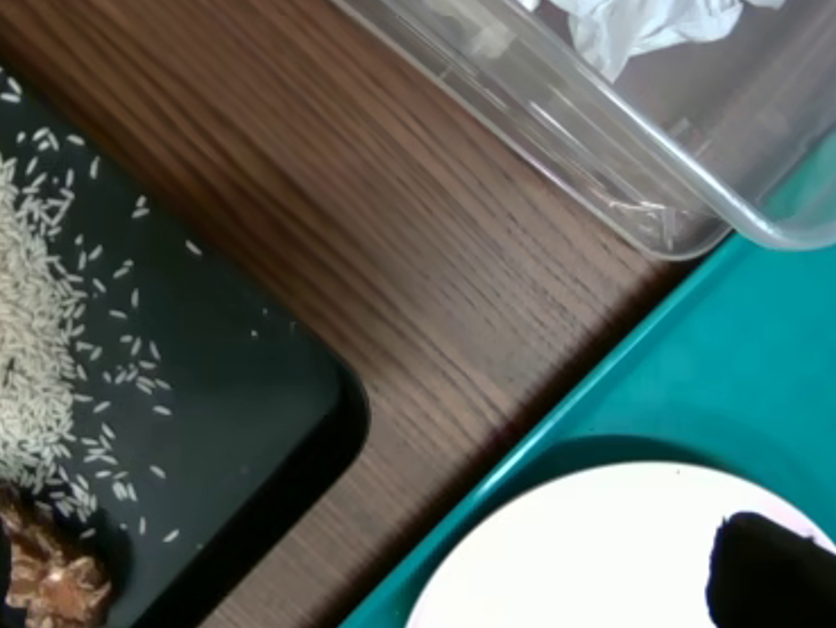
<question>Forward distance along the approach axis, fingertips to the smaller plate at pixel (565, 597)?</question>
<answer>In the gripper's forward direction, the gap from the tips to the smaller plate at pixel (565, 597) measures 13.4 centimetres.</answer>
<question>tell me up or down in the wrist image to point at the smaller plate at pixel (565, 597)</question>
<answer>To point straight at the smaller plate at pixel (565, 597), the robot's hand shifts in its camera picture down.</answer>
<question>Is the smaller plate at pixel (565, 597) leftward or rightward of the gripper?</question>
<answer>To reach the smaller plate at pixel (565, 597), the hand has to go right.</answer>
